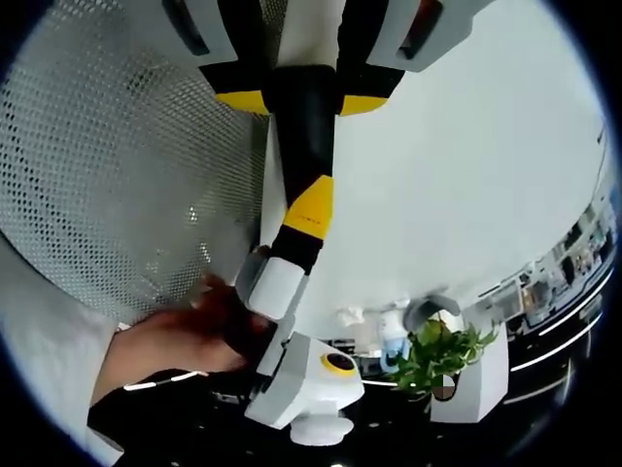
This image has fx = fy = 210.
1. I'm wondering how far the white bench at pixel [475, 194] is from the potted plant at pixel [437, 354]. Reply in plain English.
About 49.7cm.
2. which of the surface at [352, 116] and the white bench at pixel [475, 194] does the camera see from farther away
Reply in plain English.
The more distant is the white bench at pixel [475, 194].
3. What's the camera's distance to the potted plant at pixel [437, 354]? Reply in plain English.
Estimated at 37.8cm.
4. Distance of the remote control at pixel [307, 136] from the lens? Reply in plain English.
Depth: 12.2cm.
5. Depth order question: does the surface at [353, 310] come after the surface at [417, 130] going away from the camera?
yes
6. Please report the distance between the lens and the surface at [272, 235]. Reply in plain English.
Somewhere near 24.0cm.
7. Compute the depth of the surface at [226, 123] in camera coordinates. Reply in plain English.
Estimated at 13.8cm.
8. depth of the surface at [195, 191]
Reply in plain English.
Looks like 14.4cm.
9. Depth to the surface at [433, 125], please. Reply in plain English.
Around 12.1cm.
